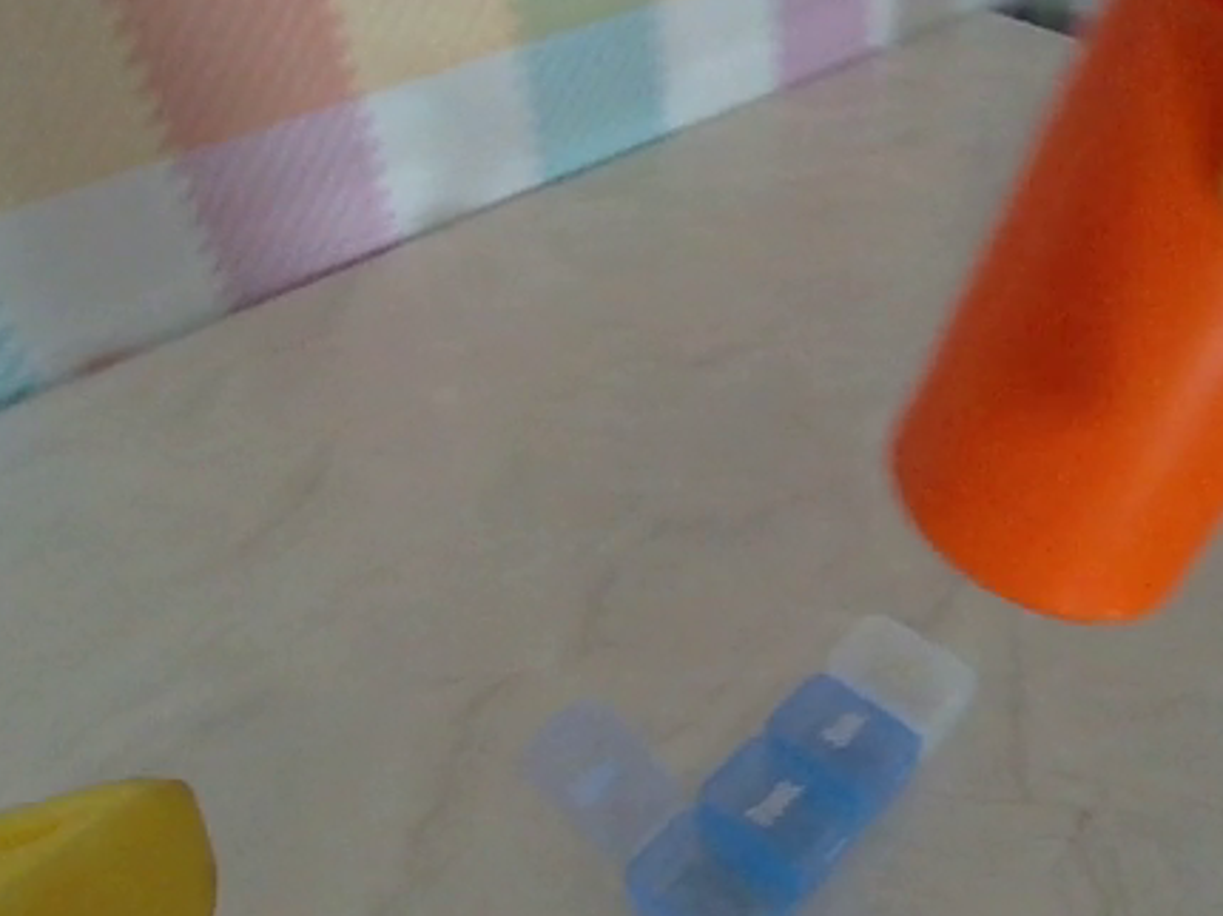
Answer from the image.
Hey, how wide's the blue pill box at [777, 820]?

4.0 centimetres

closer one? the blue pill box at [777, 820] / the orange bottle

the orange bottle

